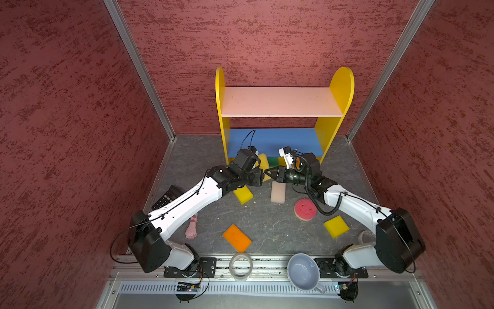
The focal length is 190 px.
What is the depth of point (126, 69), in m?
0.833
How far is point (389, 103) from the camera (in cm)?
93.1
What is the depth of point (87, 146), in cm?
63.1
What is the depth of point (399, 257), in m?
0.429
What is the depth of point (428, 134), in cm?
71.7
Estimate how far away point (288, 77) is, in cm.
95.1
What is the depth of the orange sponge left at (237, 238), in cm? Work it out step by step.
Edge pixels: (227, 228), (247, 248)
Physical size ≈ 11.9 cm
Apparent size = √((247 − 227)² + (248 − 228)²) = 28 px
Distance from the camera = focal length × physical size / apparent size = 190 × 11.9 / 28 = 80.8 cm
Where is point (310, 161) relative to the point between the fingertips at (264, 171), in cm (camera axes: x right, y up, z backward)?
14.5, 4.8, 16.0
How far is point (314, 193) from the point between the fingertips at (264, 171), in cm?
23.7
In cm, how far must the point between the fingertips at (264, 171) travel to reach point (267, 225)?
27.1
